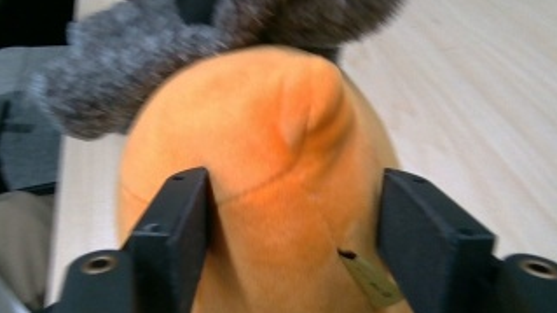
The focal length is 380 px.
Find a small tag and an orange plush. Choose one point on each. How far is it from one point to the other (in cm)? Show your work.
Small tag: pixel (381, 291), depth ~ 9.4 cm
Orange plush: pixel (261, 116), depth ~ 11.0 cm
Difference in the image plane ~ 5.4 cm
Depth difference = 11.0 - 9.4 = 1.6 cm
Straight-line distance = sqrt(difference in the image plane**2 + depth difference**2) = sqrt(5.4**2 + 1.6**2) = 5.6 cm
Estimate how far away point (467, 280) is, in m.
0.069
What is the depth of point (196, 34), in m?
0.132
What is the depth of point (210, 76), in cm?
11.9
